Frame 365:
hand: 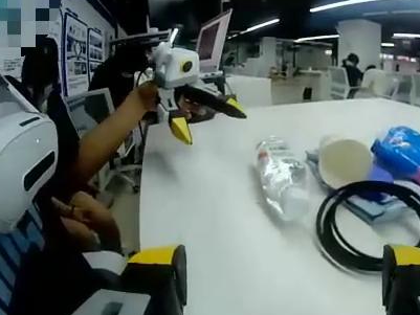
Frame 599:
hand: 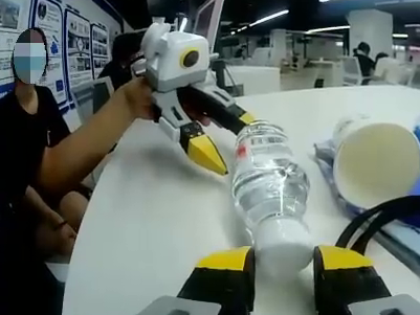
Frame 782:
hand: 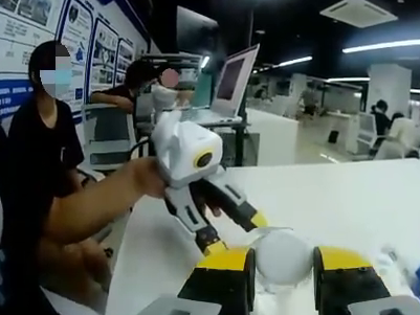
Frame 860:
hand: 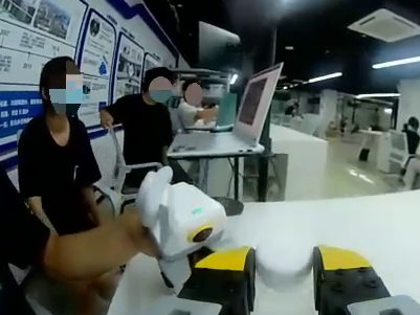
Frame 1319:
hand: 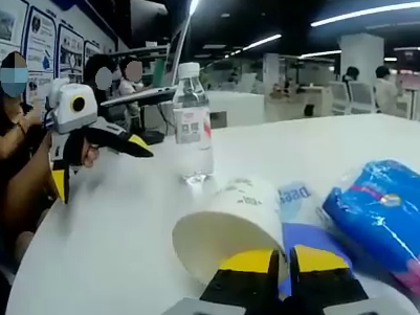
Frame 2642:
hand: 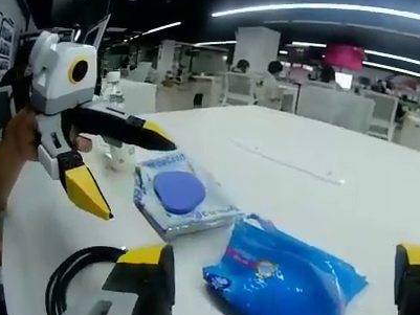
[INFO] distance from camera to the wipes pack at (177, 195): 1 foot
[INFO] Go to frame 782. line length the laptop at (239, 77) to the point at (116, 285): 2 feet
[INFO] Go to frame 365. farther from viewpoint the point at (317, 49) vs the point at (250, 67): the point at (317, 49)
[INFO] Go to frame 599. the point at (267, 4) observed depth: 14 feet
